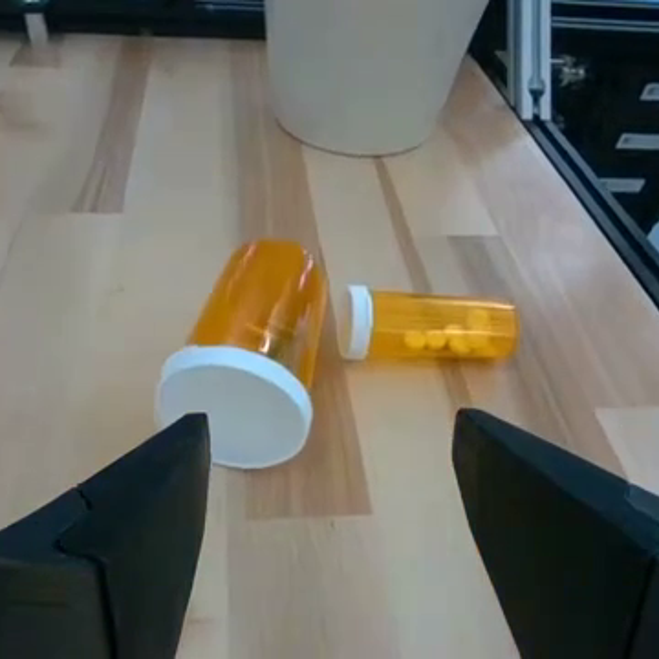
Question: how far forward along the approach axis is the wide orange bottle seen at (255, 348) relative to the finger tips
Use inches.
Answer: ~2.3 inches.

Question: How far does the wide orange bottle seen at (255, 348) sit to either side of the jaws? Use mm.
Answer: 16 millimetres to the left.

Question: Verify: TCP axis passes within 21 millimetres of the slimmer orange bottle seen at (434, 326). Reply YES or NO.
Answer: NO.

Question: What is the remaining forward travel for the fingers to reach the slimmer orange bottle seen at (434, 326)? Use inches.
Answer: ~4.1 inches.

